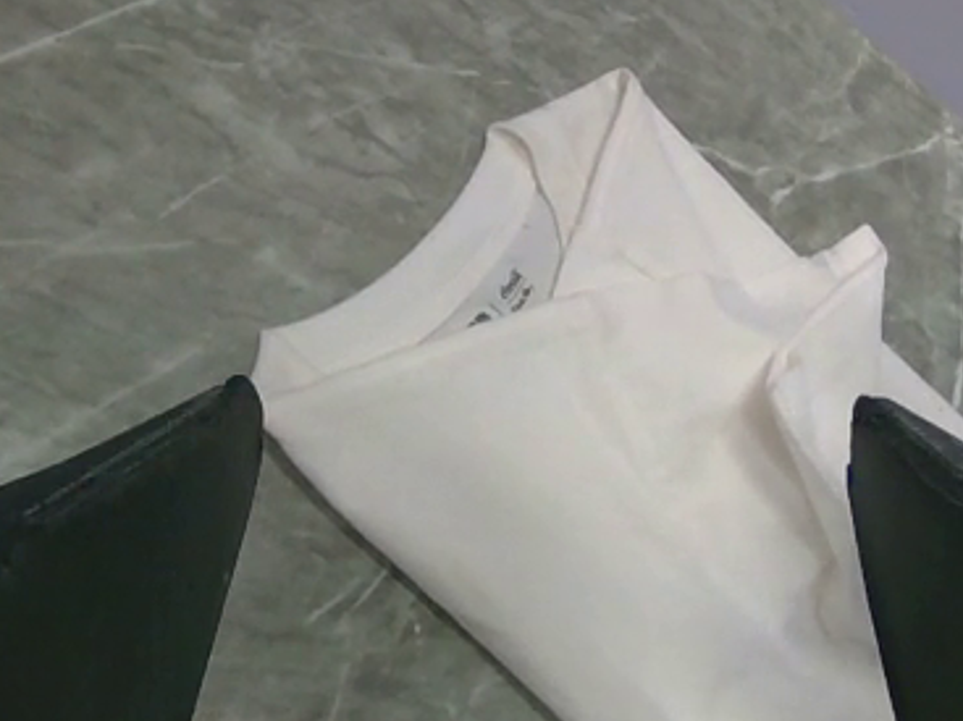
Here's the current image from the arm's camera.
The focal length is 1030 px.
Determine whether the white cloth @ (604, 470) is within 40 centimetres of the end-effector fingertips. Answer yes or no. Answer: yes
